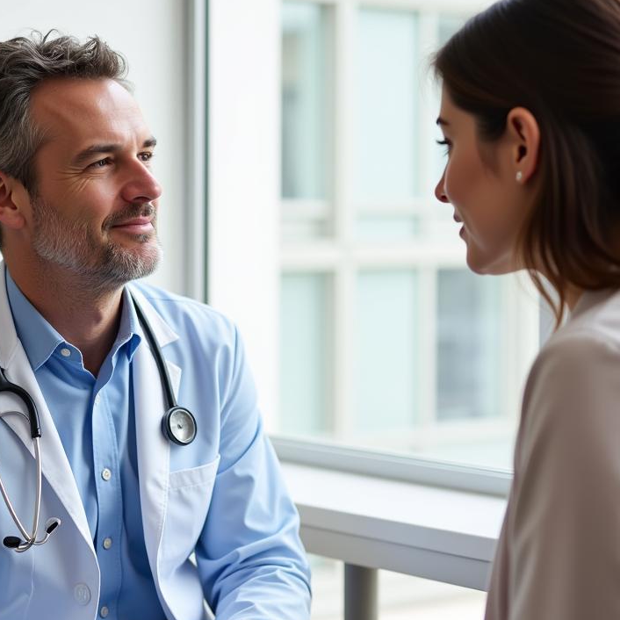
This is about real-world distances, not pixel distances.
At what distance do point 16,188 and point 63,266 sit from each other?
5.9 inches

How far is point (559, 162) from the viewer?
0.94 metres

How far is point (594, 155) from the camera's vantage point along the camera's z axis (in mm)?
942

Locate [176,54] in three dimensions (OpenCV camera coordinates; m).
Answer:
(-0.29, -0.56, 2.41)

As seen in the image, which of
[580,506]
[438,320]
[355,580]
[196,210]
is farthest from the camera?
[438,320]

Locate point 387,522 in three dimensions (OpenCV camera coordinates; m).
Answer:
(0.13, 0.35, 1.80)

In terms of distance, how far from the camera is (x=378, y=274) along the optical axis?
24.1 ft

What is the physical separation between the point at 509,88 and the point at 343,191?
575 cm

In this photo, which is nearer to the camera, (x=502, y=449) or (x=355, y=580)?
(x=355, y=580)

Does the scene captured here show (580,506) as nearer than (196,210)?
Yes

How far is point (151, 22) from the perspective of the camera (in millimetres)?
2345

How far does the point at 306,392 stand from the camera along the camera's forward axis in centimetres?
645

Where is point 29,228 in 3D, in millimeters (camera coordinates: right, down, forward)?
(-411, -119, 1594)

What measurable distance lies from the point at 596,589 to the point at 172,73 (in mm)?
1824

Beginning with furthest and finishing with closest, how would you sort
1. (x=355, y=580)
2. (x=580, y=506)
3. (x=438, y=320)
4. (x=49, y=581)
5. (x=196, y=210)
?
(x=438, y=320) > (x=196, y=210) > (x=355, y=580) > (x=49, y=581) > (x=580, y=506)

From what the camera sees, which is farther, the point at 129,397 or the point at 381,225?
the point at 381,225

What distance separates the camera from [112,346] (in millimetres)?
1578

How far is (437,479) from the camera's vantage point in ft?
6.80

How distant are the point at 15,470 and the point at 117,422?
18 centimetres

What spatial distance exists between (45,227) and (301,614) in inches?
26.3

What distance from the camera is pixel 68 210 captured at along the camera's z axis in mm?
1567

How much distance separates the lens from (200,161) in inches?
96.2

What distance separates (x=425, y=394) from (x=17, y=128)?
641cm
